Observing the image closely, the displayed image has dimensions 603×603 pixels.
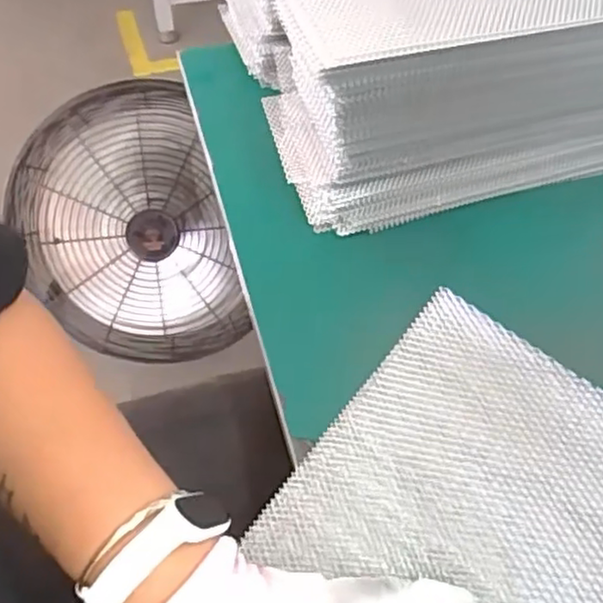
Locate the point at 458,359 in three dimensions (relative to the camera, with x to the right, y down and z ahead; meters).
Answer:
(0.100, 0.037, 0.423)

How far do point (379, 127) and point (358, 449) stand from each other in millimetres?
201

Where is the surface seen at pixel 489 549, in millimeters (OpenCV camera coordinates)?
(105, 137, 371)

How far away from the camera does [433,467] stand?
393mm

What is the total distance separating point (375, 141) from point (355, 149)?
14 millimetres

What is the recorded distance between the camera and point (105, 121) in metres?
1.034

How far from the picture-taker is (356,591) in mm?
337

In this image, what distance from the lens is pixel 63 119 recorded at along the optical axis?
1.042 meters

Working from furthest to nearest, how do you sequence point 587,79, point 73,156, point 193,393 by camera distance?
point 73,156 > point 193,393 > point 587,79

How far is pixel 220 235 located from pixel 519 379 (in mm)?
693

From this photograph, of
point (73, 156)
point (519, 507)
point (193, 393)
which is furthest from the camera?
point (73, 156)

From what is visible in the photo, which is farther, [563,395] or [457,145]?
[457,145]

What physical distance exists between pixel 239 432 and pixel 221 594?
8.18 inches

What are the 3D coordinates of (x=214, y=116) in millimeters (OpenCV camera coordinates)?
(-77, -165, 588)

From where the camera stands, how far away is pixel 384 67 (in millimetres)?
390

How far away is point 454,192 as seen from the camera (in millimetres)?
494

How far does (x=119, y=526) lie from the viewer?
0.314m

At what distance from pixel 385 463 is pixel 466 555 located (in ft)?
0.215

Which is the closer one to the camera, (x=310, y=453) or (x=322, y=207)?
(x=310, y=453)

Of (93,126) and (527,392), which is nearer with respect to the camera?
(527,392)

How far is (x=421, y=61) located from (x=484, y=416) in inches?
8.65

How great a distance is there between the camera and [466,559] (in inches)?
14.50

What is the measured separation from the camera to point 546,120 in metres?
0.466
